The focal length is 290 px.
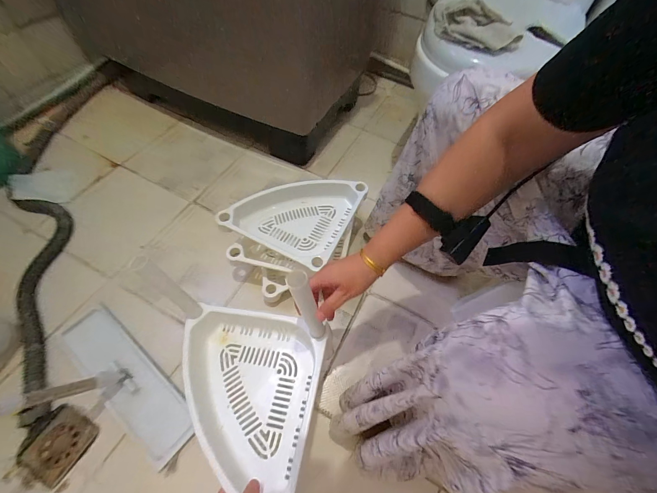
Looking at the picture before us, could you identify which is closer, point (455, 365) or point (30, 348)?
point (455, 365)

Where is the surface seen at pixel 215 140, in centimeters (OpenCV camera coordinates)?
(-42.3, -39.7, 107.3)

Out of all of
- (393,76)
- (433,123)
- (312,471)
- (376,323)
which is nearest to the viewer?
(433,123)

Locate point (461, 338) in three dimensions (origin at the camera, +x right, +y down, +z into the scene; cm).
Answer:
(10.6, 7.3, 22.9)

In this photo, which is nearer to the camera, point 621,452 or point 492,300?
point 621,452

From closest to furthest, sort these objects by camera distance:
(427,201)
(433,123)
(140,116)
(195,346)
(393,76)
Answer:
(427,201) → (433,123) → (195,346) → (140,116) → (393,76)

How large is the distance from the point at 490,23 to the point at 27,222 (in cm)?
130.4

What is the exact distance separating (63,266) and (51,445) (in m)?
0.411

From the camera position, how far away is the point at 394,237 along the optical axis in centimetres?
38.0

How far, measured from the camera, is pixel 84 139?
105.9cm

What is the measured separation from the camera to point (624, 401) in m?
0.183

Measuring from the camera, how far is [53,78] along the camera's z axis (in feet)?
3.821

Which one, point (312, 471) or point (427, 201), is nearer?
point (427, 201)

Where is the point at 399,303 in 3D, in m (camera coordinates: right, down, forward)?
(0.191, 0.153, 0.763)

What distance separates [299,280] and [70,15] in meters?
1.339

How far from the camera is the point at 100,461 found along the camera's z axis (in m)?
0.558

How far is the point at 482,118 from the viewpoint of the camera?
330 mm

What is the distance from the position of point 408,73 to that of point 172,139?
3.570 feet

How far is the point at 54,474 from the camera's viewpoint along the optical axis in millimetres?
555

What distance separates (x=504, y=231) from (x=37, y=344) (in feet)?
3.326

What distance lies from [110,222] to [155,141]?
1.365ft

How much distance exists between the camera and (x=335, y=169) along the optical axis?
1013mm

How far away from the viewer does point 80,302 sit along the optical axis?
28.71 inches
